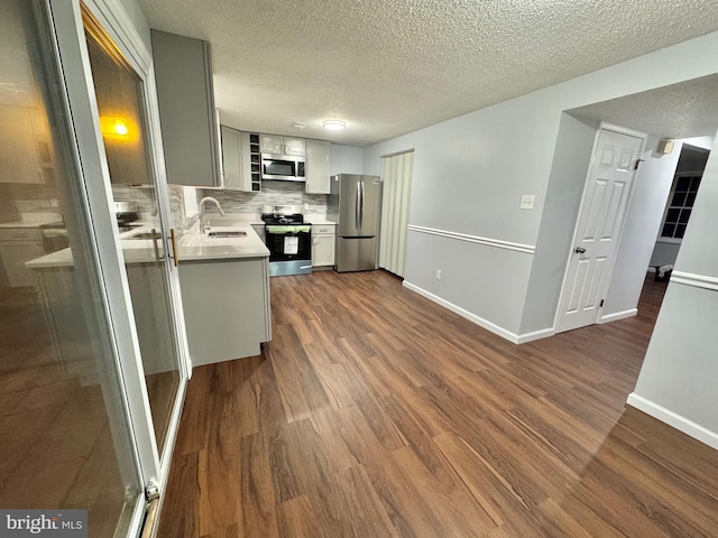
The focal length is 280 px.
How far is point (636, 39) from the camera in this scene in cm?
154

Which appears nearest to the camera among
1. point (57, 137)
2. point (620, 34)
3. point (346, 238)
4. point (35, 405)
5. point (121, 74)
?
point (35, 405)

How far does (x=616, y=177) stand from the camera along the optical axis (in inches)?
104

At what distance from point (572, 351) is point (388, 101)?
2.92 m

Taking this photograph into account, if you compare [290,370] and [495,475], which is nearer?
[495,475]

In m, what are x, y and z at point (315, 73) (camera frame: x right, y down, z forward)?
(-0.34, -1.52, 2.14)

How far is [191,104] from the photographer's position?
5.73 ft

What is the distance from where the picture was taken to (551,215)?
94.1 inches

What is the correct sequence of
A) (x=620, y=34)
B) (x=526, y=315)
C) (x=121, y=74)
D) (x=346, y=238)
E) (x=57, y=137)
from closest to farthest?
(x=57, y=137), (x=121, y=74), (x=620, y=34), (x=526, y=315), (x=346, y=238)

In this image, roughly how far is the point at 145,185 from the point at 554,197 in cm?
293

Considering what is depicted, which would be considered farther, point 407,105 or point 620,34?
point 407,105

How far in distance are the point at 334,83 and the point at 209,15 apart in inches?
40.7

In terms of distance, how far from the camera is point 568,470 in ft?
4.53

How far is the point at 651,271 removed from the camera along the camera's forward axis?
5.47m

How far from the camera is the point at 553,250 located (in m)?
2.52

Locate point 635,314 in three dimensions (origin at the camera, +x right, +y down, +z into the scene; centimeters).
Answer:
(347, 57, 345)

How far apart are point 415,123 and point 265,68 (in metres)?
1.95

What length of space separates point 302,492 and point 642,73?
3.03 meters

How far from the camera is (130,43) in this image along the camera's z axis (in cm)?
122

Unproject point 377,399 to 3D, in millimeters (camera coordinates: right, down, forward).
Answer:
(123, 866, 1824)

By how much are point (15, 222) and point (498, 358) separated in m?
2.76

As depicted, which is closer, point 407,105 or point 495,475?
point 495,475

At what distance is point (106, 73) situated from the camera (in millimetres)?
1046
